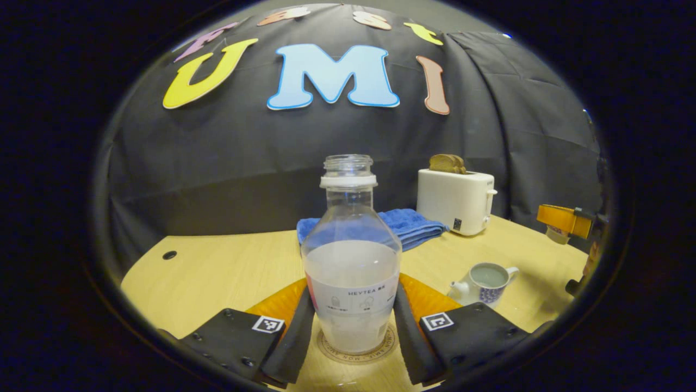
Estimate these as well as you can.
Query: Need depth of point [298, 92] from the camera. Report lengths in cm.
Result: 36.8 cm or so.
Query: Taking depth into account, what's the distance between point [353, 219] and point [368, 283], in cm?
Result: Somewhere around 4.0 cm.
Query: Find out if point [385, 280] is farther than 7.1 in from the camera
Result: No.
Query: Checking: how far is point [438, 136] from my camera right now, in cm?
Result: 51.5 cm from the camera.
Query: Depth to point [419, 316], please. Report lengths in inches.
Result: Roughly 2.6 in.
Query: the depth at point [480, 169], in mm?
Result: 564 mm from the camera.
